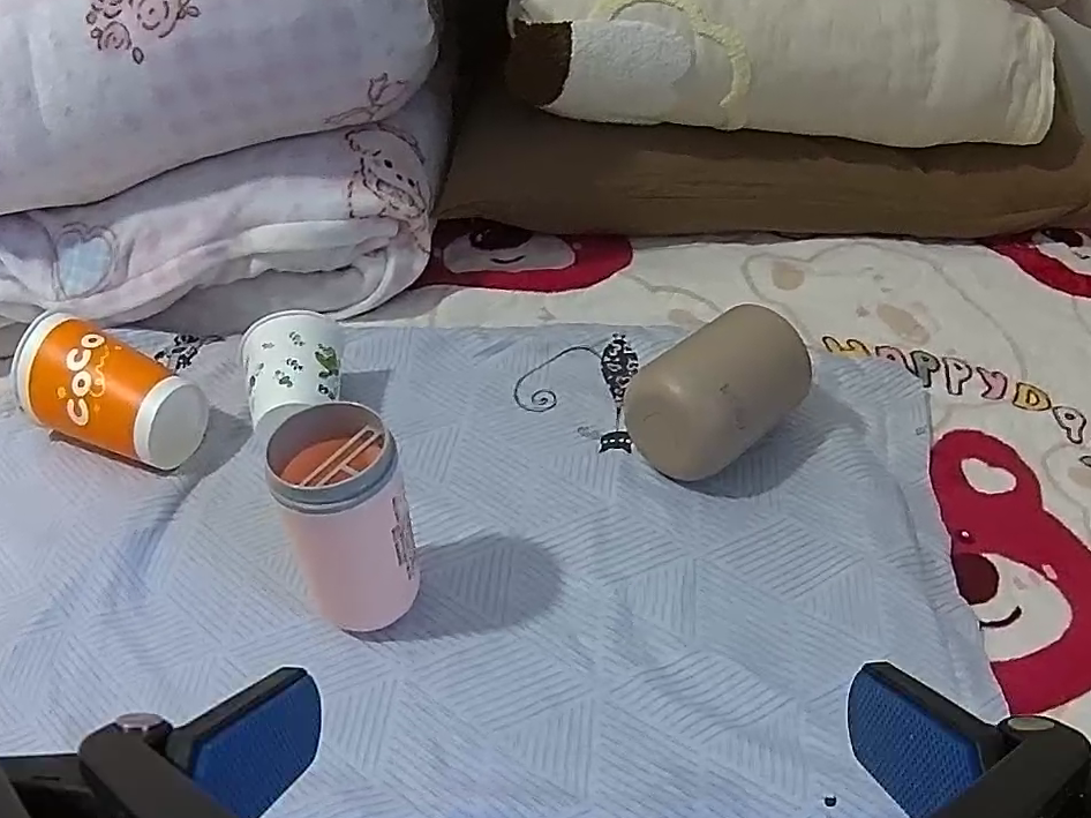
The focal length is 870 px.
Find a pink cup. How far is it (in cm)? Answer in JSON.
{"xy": [333, 464], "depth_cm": 38.0}
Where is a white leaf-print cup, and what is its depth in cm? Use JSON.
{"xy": [294, 350], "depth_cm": 51.8}
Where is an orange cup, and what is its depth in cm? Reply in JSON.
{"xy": [83, 385], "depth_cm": 49.1}
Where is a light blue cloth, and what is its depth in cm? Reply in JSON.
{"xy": [602, 714], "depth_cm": 41.2}
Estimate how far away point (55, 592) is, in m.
0.444
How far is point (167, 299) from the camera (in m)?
0.608
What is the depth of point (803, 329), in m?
0.665
